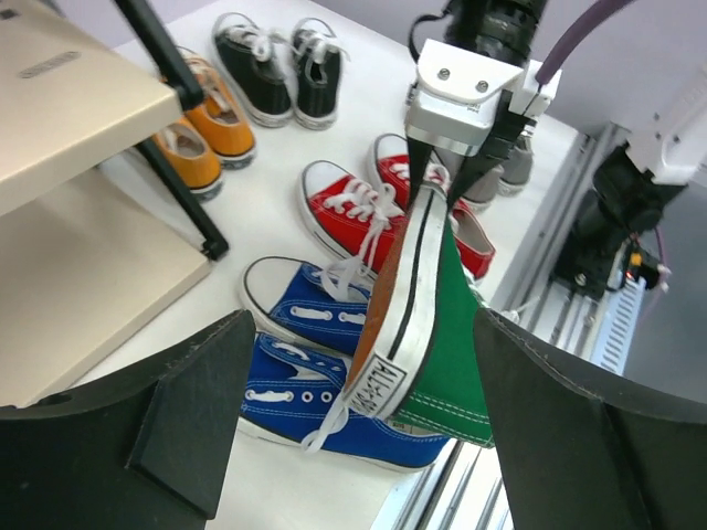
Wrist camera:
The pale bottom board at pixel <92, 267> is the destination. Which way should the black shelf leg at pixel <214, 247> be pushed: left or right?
left
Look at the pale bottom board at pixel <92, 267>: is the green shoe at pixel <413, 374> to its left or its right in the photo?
right
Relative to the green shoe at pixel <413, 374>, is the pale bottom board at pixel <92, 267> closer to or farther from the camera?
farther
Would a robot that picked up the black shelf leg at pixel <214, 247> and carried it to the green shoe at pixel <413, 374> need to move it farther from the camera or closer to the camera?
closer
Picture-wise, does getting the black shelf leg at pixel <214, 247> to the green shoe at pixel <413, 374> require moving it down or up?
down
